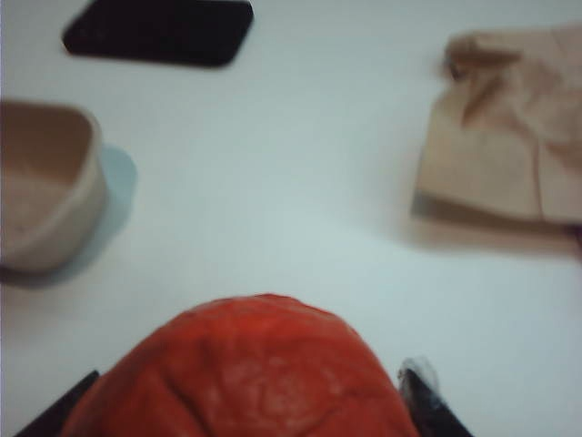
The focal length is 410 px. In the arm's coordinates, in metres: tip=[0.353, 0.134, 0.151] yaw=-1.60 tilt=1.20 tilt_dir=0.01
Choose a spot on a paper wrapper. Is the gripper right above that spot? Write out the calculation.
Paper wrapper: pixel (502, 155)
Going straight down, the gripper lands at: (257, 378)
Gap right in the picture ≈ 0.116 m
Gap up in the picture ≈ 0.143 m
Picture right, in the arm's axes = (cos(yaw), sin(yaw)) = (cos(-1.60), sin(-1.60)) = (-0.029, -1.000)
Picture up, in the arm's axes = (-sin(yaw), cos(yaw)) = (1.000, -0.029)
Move = gap right × picture right + gap up × picture up = 0.116 × (-0.029, -1.000) + 0.143 × (1.000, -0.029) = (0.140, -0.120) m
Target = tip + move = (0.353, 0.134) + (0.140, -0.120) = (0.493, 0.014) m
Distance to move = √(0.140² + (-0.120)²) = 0.184 m
Lined up (within 0.02 m)? 0.184 ≥ 0.02, so no
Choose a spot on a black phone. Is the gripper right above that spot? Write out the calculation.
Black phone: pixel (201, 32)
Going straight down, the gripper lands at: (257, 378)
Gap right in the picture ≈ -0.088 m
Gap up in the picture ≈ 0.315 m
Picture right, in the arm's axes = (cos(yaw), sin(yaw)) = (cos(-1.60), sin(-1.60)) = (-0.029, -1.000)
Picture up, in the arm's axes = (-sin(yaw), cos(yaw)) = (1.000, -0.029)
Move = gap right × picture right + gap up × picture up = -0.088 × (-0.029, -1.000) + 0.315 × (1.000, -0.029) = (0.318, 0.079) m
Target = tip + move = (0.353, 0.134) + (0.318, 0.079) = (0.671, 0.213) m
Distance to move = √(0.318² + 0.079²) = 0.328 m
Lined up (within 0.02 m)? 0.328 ≥ 0.02, so no
